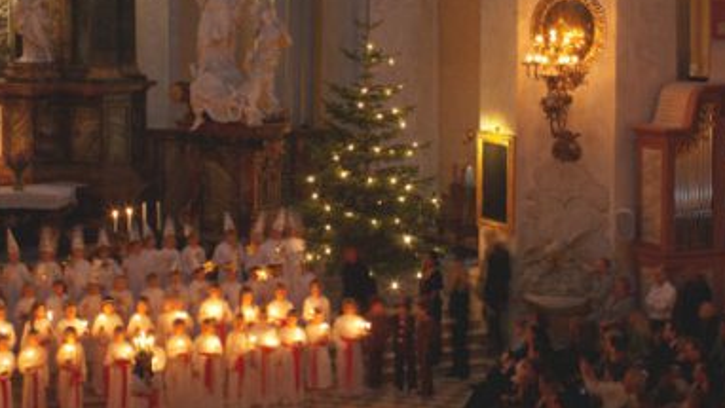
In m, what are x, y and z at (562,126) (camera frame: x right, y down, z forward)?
(2.49, -0.97, 23.88)

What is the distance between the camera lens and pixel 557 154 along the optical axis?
24011mm

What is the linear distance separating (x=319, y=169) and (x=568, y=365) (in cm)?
895

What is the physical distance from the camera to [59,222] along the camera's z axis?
2621 cm

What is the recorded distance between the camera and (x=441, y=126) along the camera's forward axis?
104 feet

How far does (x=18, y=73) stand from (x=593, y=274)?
8783 millimetres

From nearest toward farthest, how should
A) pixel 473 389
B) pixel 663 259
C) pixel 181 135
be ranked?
pixel 473 389 → pixel 663 259 → pixel 181 135

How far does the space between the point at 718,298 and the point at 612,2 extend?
3.88m

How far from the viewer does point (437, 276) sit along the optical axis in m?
23.1

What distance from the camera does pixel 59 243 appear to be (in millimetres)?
26167

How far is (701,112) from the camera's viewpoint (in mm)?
23368

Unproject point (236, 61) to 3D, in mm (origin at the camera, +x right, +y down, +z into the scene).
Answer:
(-1829, -2062, 27818)

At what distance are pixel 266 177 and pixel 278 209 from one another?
487 mm

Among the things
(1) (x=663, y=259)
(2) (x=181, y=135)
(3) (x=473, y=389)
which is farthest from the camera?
(2) (x=181, y=135)

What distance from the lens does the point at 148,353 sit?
18483 millimetres

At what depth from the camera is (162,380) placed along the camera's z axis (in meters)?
20.3

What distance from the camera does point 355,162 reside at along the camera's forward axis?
26.1 meters

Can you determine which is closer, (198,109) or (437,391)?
(437,391)

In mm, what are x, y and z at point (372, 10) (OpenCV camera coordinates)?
(160, -2965, 29437)

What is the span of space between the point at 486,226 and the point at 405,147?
2019mm

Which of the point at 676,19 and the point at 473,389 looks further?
the point at 676,19

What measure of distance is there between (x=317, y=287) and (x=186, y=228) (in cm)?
245

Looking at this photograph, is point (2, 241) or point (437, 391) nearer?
point (437, 391)
